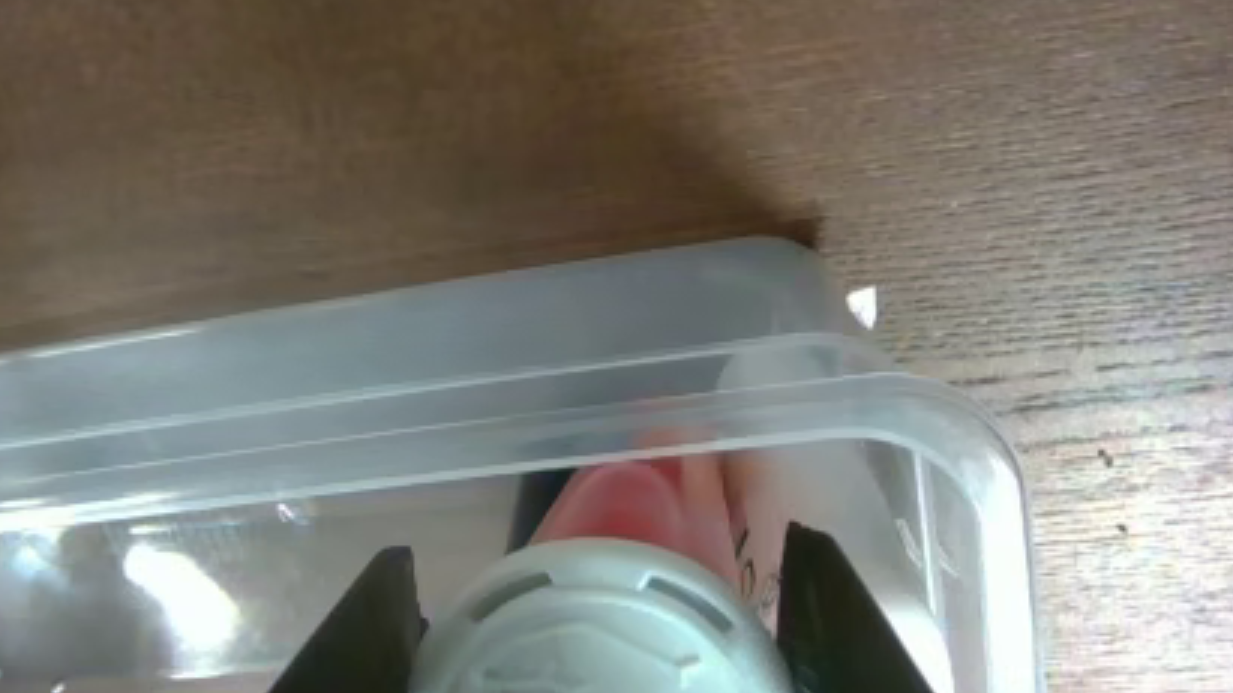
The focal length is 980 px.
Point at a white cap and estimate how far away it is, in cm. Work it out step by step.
Location: (598, 676)
Opposite edges: (418, 663), (781, 663)
Apparent span = 781 − 418 = 363 px
True span ≈ 2.8 cm
Distance = focal length × true span ÷ apparent span = 980 × 2.8 ÷ 363 = 7.6 cm
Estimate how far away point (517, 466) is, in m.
0.139
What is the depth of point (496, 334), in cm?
20.5
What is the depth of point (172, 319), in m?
0.250
